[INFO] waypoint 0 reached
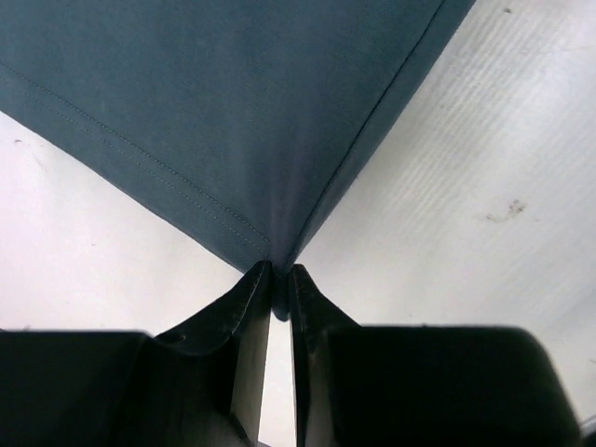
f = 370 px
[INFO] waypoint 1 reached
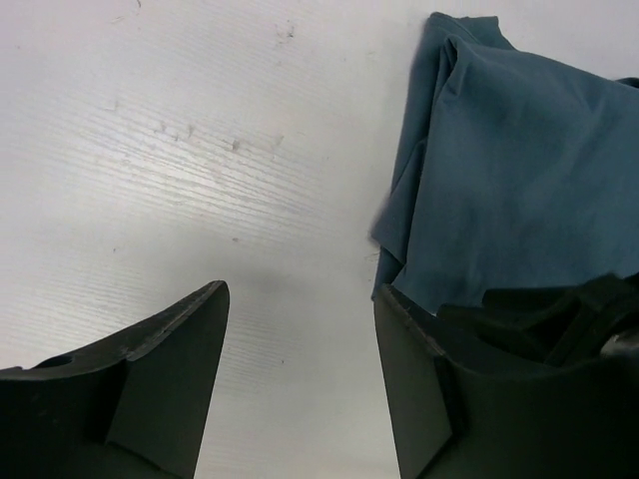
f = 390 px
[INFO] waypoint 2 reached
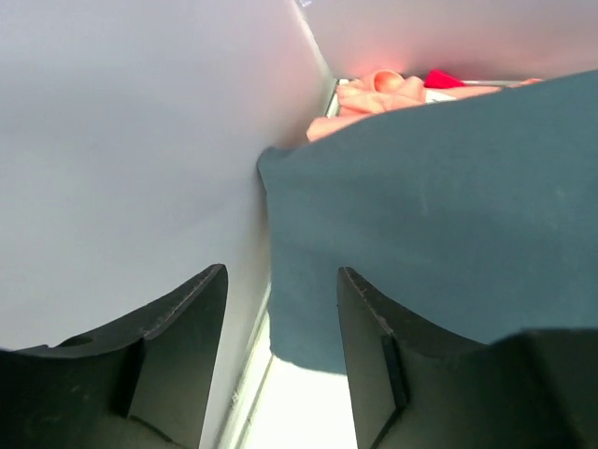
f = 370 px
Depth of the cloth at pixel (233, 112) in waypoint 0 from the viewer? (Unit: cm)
Around 17.0 cm.

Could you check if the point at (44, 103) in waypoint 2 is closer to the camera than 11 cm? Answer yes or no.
No.

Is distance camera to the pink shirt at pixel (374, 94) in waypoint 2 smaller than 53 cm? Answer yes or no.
Yes.

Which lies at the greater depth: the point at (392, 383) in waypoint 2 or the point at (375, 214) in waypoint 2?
The point at (375, 214) in waypoint 2.

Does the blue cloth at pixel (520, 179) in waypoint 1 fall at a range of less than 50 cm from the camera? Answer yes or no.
Yes.

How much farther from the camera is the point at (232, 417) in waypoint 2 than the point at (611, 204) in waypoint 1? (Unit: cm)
5.8 cm.

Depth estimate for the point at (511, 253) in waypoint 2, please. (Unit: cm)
Around 24.0 cm.

